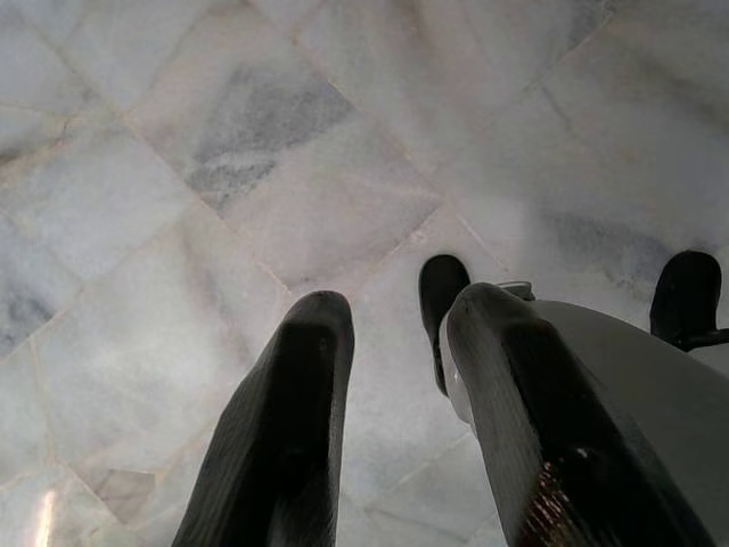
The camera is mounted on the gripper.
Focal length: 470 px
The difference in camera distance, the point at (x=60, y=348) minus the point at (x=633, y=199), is 10 cm.
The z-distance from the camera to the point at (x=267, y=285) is 67 cm.
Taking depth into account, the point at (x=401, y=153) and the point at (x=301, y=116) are 15 cm apart.
